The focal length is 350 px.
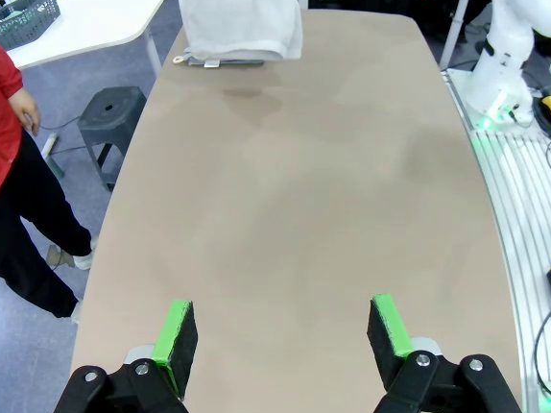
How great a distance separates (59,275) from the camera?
4.583 feet

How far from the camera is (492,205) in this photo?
0.632m

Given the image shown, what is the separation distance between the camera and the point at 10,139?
0.663 meters

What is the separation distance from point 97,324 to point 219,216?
227 millimetres

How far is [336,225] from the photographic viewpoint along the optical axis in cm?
46.9

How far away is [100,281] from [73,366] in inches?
4.97

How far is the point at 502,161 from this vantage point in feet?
2.262

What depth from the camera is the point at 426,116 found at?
1.887ft

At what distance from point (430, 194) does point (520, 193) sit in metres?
0.352

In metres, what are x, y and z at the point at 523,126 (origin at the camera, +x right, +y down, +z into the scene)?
(0.634, -0.210, 0.718)

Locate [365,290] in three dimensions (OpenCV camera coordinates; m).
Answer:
(0.112, 0.105, 0.418)

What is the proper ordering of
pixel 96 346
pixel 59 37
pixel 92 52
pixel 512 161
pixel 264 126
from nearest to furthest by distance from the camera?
pixel 96 346 → pixel 264 126 → pixel 512 161 → pixel 59 37 → pixel 92 52

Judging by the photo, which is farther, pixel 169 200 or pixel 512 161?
pixel 512 161

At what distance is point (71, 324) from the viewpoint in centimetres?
127.2

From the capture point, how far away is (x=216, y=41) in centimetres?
54.5

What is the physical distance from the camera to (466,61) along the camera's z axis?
2.069 meters

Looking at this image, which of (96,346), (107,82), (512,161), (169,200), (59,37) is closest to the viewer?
(96,346)

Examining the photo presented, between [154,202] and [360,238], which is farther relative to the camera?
[154,202]

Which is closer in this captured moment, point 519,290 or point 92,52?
point 519,290

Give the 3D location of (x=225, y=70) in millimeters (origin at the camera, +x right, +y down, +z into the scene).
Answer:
(-102, -274, 664)

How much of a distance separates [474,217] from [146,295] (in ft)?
1.573

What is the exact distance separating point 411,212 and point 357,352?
0.213 m

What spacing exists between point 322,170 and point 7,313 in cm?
167.4
